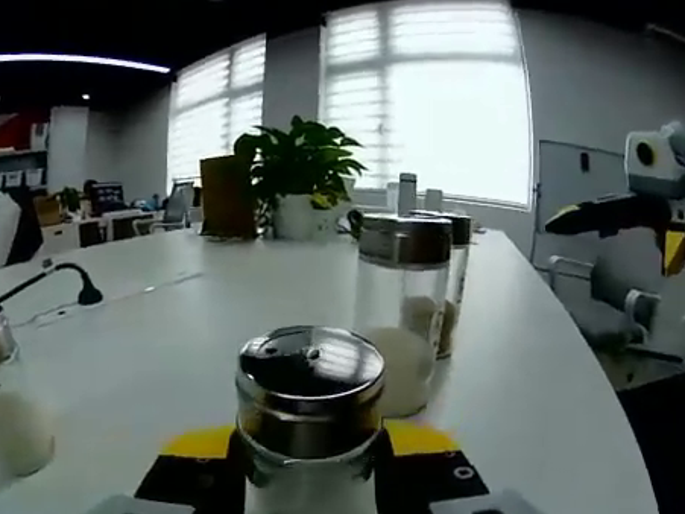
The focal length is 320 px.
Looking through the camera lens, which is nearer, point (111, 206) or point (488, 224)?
point (488, 224)

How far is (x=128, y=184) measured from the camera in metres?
4.236

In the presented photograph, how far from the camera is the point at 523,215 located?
2.016 metres

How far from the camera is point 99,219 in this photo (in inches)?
86.15

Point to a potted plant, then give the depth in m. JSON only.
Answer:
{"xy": [293, 175], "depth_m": 0.861}

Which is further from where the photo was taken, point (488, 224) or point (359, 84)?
point (359, 84)

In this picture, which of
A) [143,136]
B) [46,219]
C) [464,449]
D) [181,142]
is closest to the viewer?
[464,449]

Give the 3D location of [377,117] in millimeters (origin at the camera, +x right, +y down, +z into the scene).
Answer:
(299, -1130, 2416)

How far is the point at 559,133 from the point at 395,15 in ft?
5.333

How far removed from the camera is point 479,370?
0.240m

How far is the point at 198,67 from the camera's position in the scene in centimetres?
329.7

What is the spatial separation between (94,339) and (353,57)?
2.859 m

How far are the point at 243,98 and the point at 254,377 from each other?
3.588 metres

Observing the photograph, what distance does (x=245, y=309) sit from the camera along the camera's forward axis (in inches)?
13.85

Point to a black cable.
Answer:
(91,292)

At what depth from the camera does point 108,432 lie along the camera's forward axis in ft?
0.428

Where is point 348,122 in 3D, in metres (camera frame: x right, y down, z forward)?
(0.068, -1.139, 2.537)

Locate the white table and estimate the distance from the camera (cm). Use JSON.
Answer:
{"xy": [151, 335], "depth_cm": 26.6}

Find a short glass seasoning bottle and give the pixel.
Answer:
[310,449]

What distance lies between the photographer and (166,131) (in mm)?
3648

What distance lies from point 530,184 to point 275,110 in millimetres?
2309
